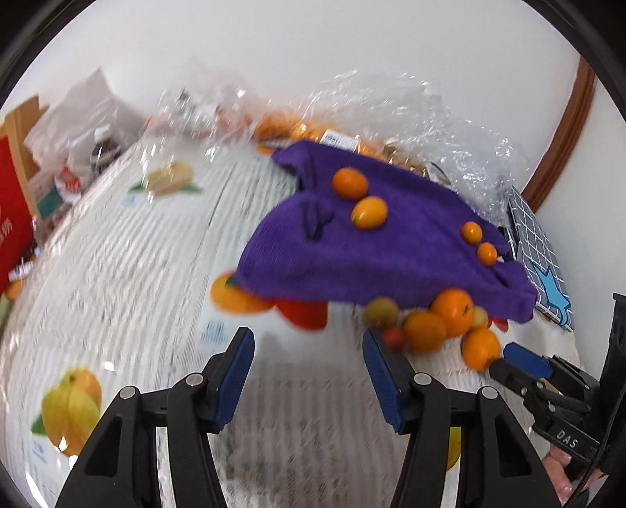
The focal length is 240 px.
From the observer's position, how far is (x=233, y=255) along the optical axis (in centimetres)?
18.0

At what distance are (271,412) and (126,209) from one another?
0.716 feet

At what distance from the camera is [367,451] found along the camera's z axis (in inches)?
4.40

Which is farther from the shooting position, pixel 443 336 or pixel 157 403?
pixel 443 336

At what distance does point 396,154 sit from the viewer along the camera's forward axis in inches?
14.47

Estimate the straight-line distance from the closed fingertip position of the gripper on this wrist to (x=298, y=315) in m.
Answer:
0.033

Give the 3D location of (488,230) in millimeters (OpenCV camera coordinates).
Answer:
(291, -66, 307)

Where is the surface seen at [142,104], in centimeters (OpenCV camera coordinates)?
(-35.8, -35.9, 32.6)

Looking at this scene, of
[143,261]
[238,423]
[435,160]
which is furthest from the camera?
[435,160]

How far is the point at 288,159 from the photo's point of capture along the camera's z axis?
24.9 cm

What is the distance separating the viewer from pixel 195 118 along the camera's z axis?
23.0 cm

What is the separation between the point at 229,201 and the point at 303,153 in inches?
3.95

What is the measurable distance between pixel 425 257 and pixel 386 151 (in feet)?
0.774

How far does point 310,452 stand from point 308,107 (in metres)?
0.437

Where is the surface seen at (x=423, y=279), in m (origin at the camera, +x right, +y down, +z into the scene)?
(0.088, 0.007, 0.173)

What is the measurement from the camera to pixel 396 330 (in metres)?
0.153

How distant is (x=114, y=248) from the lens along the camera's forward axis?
15.1 cm

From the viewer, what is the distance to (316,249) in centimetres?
15.6

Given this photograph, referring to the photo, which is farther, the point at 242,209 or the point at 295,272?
the point at 242,209

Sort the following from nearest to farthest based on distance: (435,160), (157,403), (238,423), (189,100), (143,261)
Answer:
(157,403), (238,423), (143,261), (189,100), (435,160)

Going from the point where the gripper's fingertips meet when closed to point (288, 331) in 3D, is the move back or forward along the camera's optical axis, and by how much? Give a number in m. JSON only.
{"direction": "forward", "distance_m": 0.023}

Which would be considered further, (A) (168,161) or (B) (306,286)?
(A) (168,161)

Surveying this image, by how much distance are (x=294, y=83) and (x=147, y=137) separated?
299 mm

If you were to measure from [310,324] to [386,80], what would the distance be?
1.314 feet

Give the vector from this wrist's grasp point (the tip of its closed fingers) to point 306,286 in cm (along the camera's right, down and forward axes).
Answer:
(-0.2, -2.4, 3.8)

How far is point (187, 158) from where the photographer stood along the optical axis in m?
0.232

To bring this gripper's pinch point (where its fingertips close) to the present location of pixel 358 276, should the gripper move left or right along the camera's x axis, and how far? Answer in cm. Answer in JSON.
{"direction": "right", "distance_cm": 3.4}
